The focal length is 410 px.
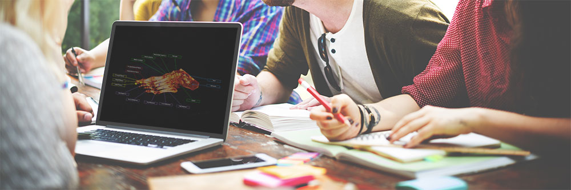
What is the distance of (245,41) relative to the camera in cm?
168

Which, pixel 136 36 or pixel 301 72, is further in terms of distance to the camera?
pixel 301 72

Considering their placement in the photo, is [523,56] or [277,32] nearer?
[523,56]

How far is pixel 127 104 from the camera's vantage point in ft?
2.93

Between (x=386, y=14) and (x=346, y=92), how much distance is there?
337mm

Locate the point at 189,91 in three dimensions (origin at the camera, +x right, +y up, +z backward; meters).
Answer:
(-0.20, 0.01, -0.85)

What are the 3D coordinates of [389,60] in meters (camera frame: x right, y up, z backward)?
(0.31, 0.10, -1.20)

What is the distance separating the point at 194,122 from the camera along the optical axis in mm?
828

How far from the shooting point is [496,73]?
2.82 ft

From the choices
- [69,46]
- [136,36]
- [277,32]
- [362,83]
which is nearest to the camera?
[136,36]

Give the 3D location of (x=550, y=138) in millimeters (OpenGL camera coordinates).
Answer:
(440, -72, -677)

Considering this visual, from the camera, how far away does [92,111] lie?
0.97 meters

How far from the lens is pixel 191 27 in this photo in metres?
0.89

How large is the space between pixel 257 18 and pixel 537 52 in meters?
1.17

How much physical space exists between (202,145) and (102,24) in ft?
11.9

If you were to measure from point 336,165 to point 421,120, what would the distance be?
0.59 ft

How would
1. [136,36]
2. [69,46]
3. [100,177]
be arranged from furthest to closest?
[69,46] → [136,36] → [100,177]

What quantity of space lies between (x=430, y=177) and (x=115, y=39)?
2.44 feet

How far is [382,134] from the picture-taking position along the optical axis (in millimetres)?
799

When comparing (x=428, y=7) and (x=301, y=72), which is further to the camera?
(x=301, y=72)

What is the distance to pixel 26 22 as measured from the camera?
1.53 ft

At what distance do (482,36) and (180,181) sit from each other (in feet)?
2.36

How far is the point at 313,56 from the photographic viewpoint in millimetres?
1397
